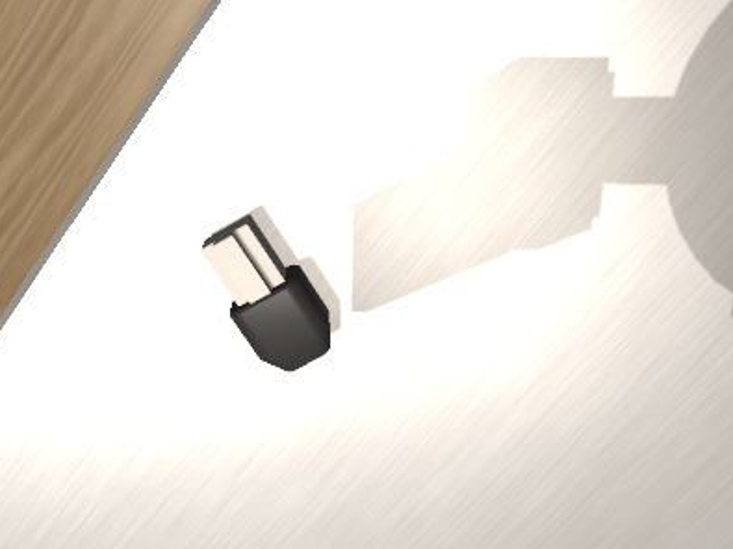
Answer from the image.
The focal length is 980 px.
Which has the larger depth value, the plug seen at (268, 297) or point (605, 522)? Answer in a sentence.
Point (605, 522), it's more distant.
I wonder if point (630, 15) is further away from the camera than point (409, 383). Write 1 for yes and 0 for no.
0
Distance of point (659, 26) from the lens? Tell me briefly.
Approximately 197mm.
Determine whether point (472, 67) is located at a distance greater than 300mm from the camera. Write 1 for yes and 0 for no.
0
